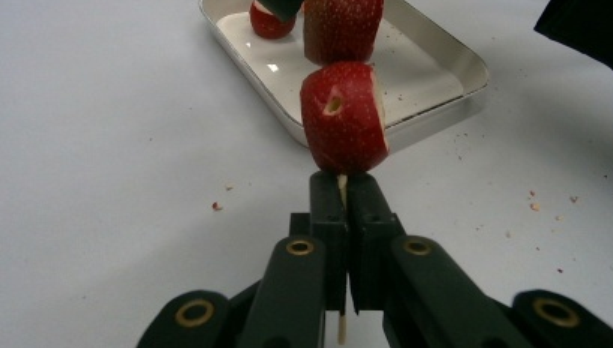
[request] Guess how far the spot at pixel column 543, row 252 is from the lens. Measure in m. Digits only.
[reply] 0.152
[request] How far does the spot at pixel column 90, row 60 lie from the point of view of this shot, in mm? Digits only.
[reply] 178
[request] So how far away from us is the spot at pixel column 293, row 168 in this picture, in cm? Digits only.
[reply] 15.7
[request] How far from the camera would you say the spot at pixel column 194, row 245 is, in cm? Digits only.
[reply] 12.6
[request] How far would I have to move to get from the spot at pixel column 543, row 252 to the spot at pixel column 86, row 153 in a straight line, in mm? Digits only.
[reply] 214
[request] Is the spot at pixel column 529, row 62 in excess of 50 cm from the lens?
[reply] no
